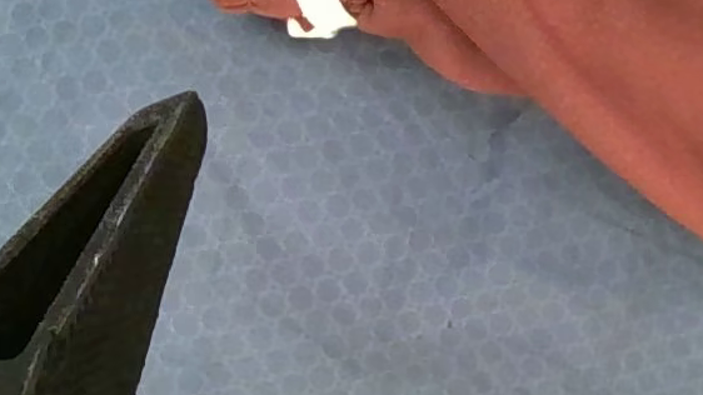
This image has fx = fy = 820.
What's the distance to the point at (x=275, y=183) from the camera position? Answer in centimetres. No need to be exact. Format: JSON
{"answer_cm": 23}
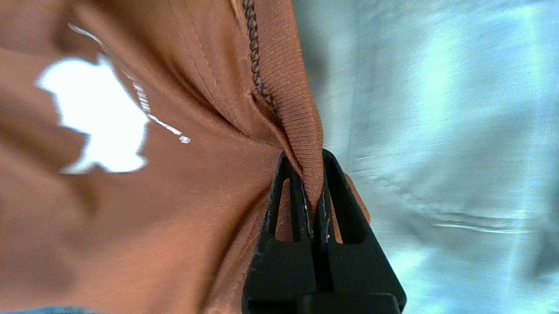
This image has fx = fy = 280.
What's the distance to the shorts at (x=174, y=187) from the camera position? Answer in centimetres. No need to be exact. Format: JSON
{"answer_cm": 18}
